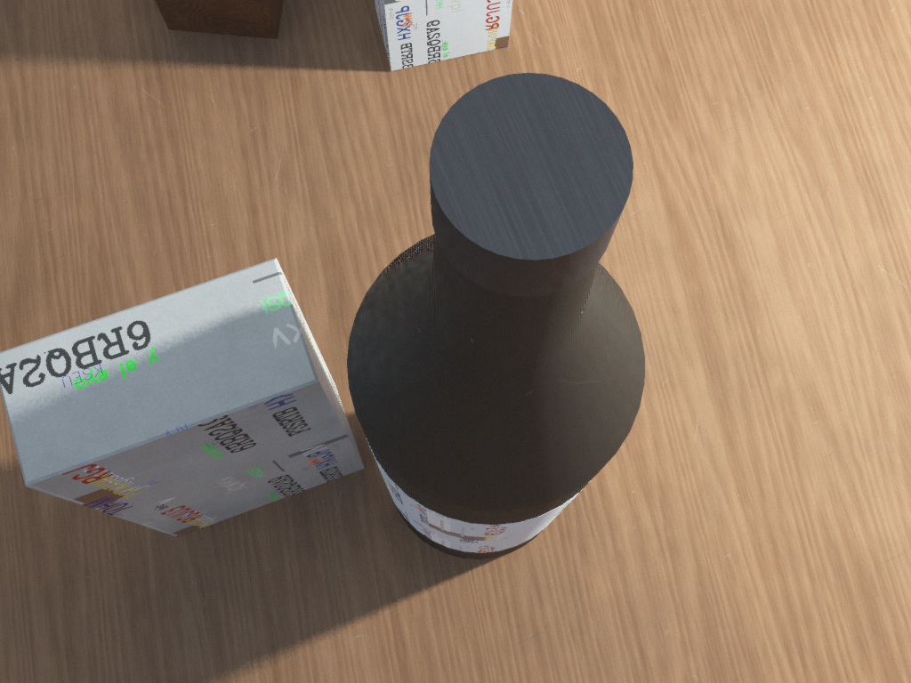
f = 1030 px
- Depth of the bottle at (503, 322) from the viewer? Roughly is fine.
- 18cm
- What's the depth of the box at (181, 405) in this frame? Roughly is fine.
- 28cm
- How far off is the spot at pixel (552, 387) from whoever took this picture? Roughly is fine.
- 22cm
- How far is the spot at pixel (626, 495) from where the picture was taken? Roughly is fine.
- 44cm
